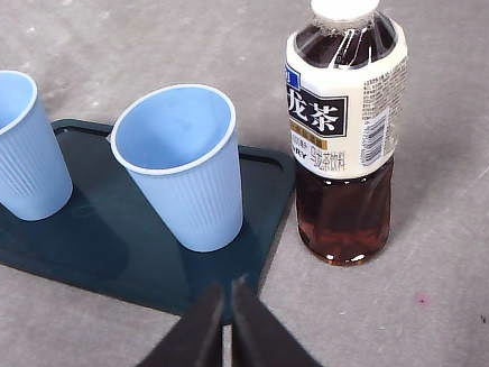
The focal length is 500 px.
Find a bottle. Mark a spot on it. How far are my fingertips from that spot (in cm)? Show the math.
Where the fingertips would meet: at (228, 299), depth ~ 12.3 cm
Bottle: at (346, 67), depth ~ 23.8 cm
Forward = object depth - fingertip depth = 23.8 - 12.3 = 11.5 cm
Right of the fingertips ~ 5.6 cm
Down from the fingertips ~ -8.1 cm
Straight-line distance = sqrt(forward**2 + right**2 + down**2) = sqrt(11.5**2 + 5.6**2 + (-8.1)**2) = 15.1 cm
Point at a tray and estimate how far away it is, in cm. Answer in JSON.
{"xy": [107, 244], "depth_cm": 40.6}
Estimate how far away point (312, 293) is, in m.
0.352
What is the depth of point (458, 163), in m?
0.401
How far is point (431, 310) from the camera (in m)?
0.330
